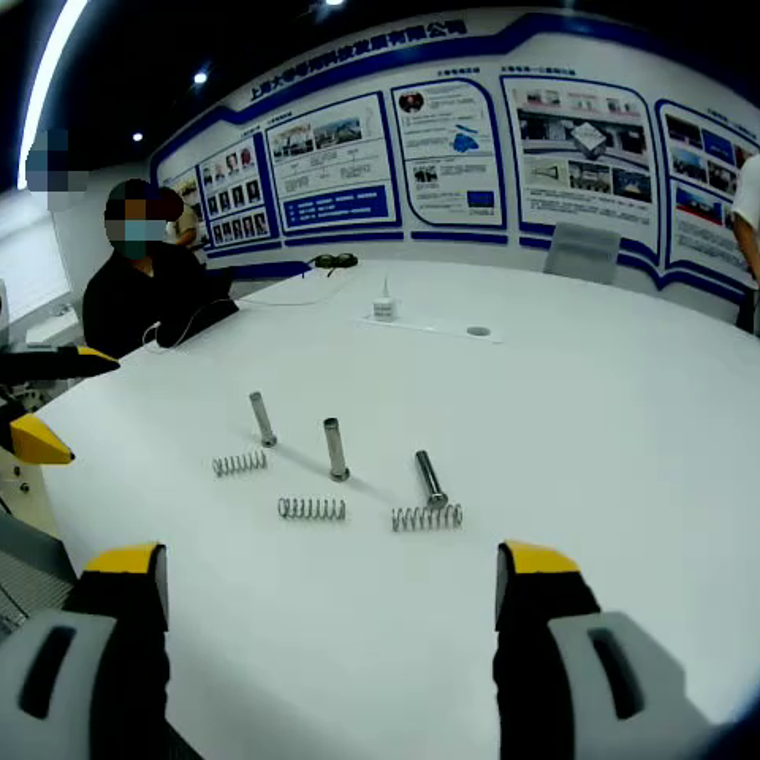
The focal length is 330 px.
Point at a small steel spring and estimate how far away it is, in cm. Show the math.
Location: (290, 507)
Opposite edges: (277, 509), (344, 509)
Size in pixels = 344 - 277 = 67 px
Real size: about 5.3 cm
Depth = focal length * real size / size in pixels = 330 * 5.3 / 67 = 26.1 cm
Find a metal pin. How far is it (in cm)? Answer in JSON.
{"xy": [339, 474], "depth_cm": 27.7}
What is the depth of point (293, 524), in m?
0.242
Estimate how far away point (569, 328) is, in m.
0.483
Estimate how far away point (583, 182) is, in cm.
125.0
